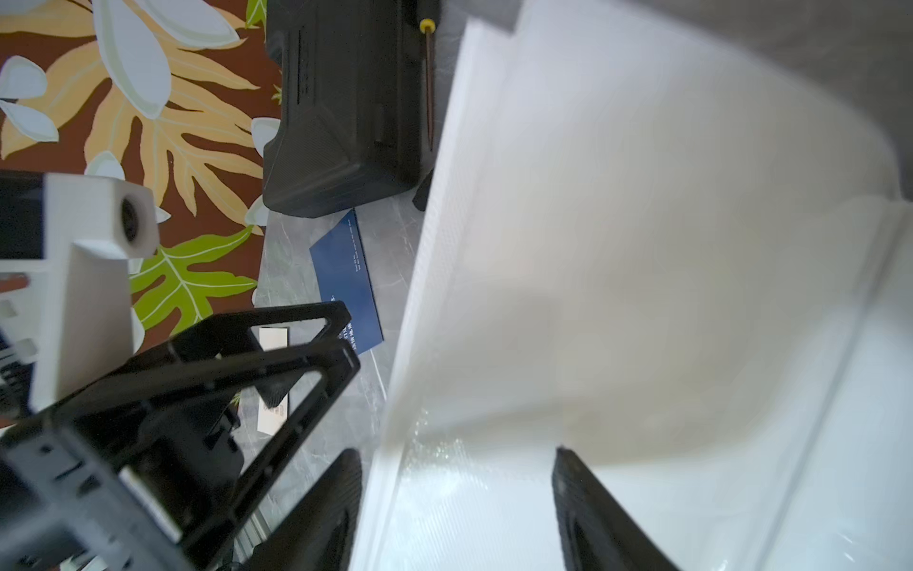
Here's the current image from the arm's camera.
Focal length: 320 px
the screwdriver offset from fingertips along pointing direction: 0.28 meters.
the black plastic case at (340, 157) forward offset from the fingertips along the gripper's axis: 0.21 meters.
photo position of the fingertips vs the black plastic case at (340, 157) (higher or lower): Lower.
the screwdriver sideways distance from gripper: Left: 0.03 meters.
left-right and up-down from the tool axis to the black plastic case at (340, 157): Left: 0.09 meters, then up: 0.06 meters.
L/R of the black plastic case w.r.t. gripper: Left.
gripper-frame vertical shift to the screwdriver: Up: 0.15 meters.
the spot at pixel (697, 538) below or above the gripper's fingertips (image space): Below.
